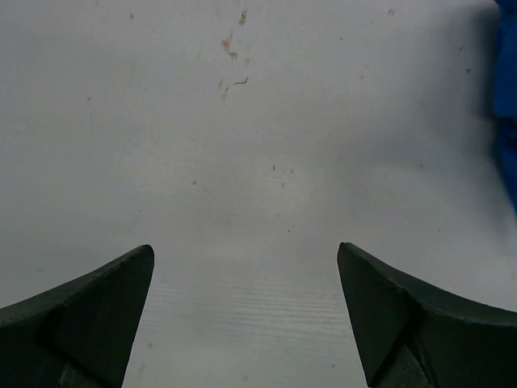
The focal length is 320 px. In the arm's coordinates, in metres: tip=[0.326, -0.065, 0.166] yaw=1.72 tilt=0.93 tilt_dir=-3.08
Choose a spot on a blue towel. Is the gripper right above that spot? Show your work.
Blue towel: at (505, 74)
Spot straight below the gripper: (233, 235)
Gap right in the picture ≈ 0.267 m
Gap up in the picture ≈ 0.159 m
Picture right, in the arm's axes = (cos(yaw), sin(yaw)) = (cos(1.72), sin(1.72)) = (-0.149, 0.989)
Picture up, in the arm's axes = (-sin(yaw), cos(yaw)) = (-0.989, -0.149)
Move = gap right × picture right + gap up × picture up = 0.267 × (-0.149, 0.989) + 0.159 × (-0.989, -0.149) = (-0.197, 0.240) m
Target = tip + move = (0.326, -0.065) + (-0.197, 0.240) = (0.129, 0.175) m
Length of the move = √((-0.197)² + 0.240²) = 0.310 m
Lined up (within 0.02 m)? 0.310 ≥ 0.02, so no
